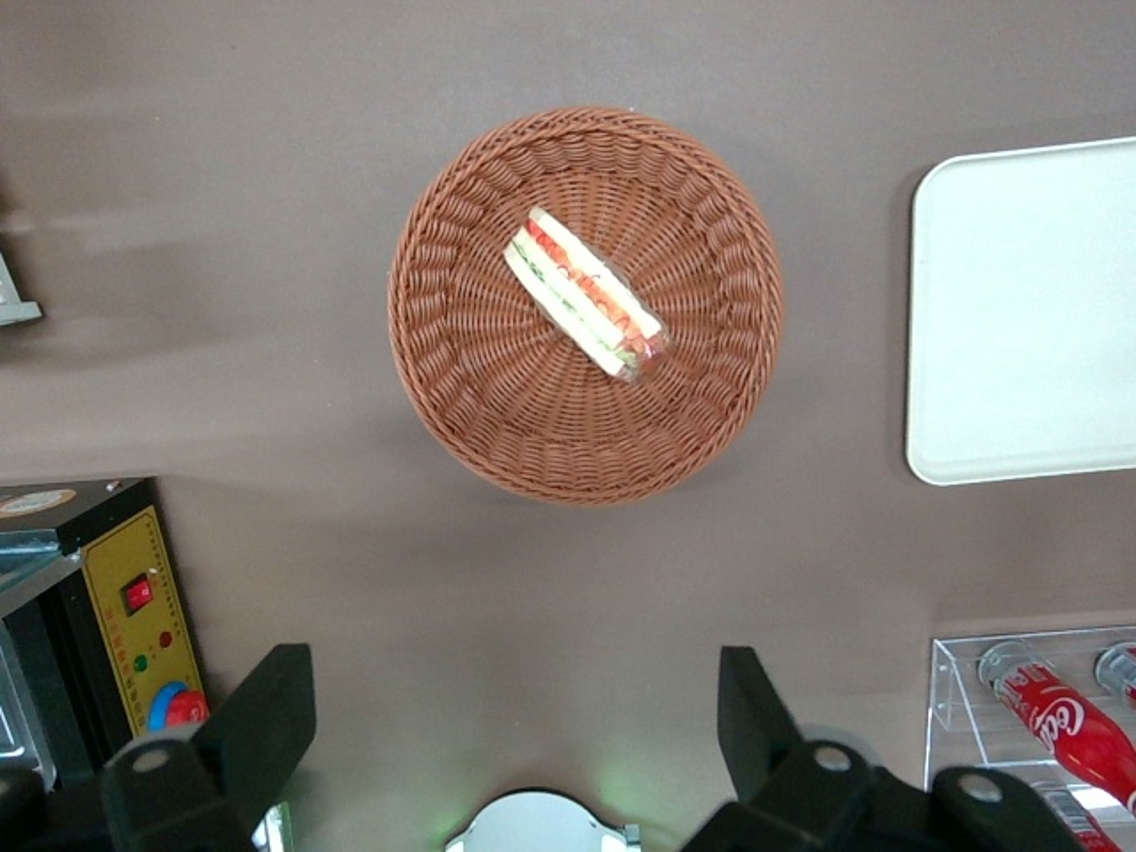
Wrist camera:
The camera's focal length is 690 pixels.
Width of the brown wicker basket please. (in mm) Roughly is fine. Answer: 291 millimetres
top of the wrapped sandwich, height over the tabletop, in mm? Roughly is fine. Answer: 131 millimetres
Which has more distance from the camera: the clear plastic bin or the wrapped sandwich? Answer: the clear plastic bin
